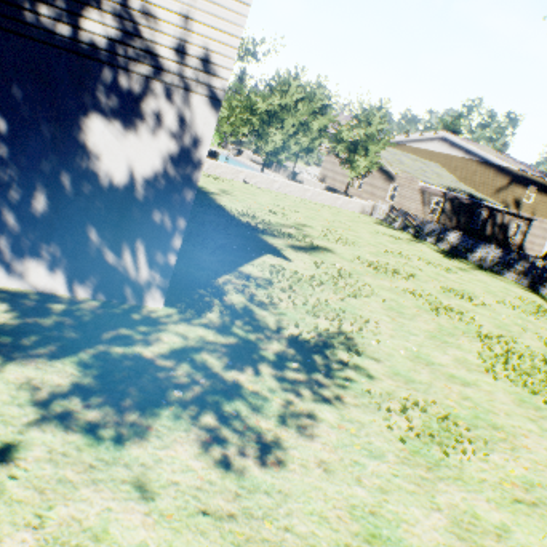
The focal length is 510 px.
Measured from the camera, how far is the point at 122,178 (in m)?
7.55

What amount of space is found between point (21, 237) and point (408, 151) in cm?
5540

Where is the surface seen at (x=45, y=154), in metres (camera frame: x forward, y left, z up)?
(7.01, 3.25, 1.71)

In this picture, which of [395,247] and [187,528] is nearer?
[187,528]

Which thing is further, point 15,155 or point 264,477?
point 15,155

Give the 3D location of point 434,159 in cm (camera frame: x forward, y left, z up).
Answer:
(5385, -1705, 1240)

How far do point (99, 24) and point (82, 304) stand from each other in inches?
161

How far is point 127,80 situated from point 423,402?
6.66 m

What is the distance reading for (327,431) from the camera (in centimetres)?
666

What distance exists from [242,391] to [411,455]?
2.24 m

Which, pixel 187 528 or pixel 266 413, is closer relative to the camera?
pixel 187 528

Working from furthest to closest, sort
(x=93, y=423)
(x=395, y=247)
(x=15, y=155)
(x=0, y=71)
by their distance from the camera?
(x=395, y=247), (x=15, y=155), (x=0, y=71), (x=93, y=423)

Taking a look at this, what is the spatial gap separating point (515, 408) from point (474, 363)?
1757mm

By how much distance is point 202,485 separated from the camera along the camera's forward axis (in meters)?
5.01

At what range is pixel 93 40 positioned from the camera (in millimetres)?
6685

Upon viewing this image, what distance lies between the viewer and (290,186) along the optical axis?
1309 inches

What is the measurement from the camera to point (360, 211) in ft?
119

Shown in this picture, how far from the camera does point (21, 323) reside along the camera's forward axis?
262 inches

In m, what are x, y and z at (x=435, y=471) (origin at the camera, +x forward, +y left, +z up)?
(6.62, -1.94, -2.31)

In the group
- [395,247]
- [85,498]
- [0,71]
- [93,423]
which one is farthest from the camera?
[395,247]

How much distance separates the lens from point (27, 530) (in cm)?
396

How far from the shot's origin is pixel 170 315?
8420 millimetres

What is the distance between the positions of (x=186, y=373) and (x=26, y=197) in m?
3.37
